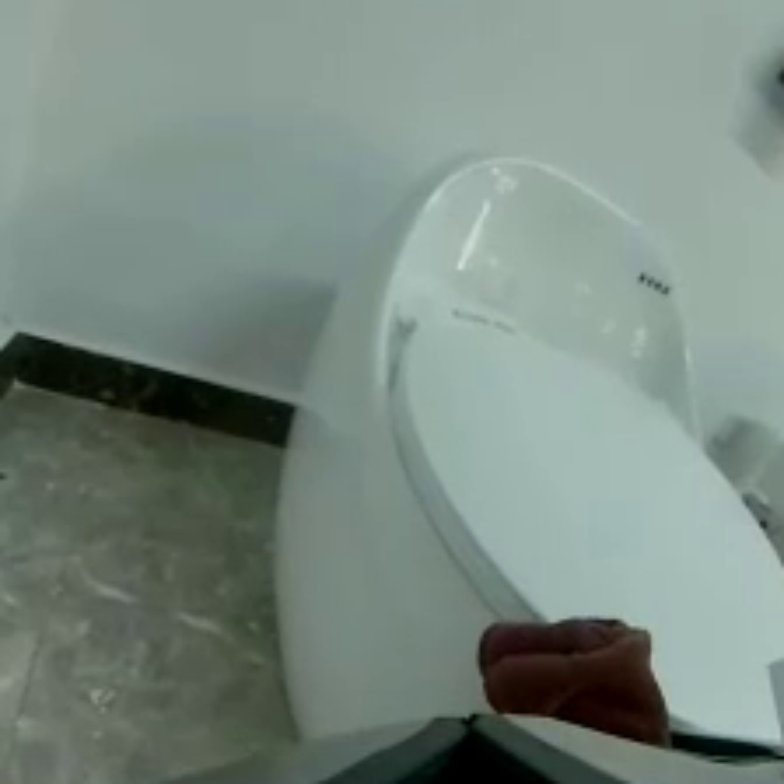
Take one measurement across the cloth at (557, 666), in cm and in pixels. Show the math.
True size: about 7.0 cm
Edges: (481, 650), (659, 688)
Size in pixels = sqrt((659 - 481)^2 + (688 - 650)^2) = 182 px
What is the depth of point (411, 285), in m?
0.456
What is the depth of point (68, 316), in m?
0.708
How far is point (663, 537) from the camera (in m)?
0.345
